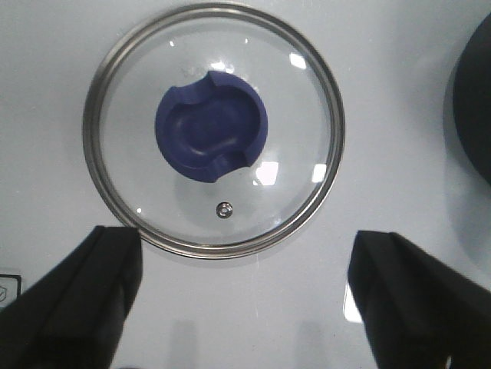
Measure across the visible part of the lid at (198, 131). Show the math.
True span ≈ 17.6 cm
Opposite edges: (84, 131), (343, 131)
Span in pixels = 343 - 84 = 259 px
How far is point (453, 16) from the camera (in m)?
0.265
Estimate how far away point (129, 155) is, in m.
0.263
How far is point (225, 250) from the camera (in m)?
0.261
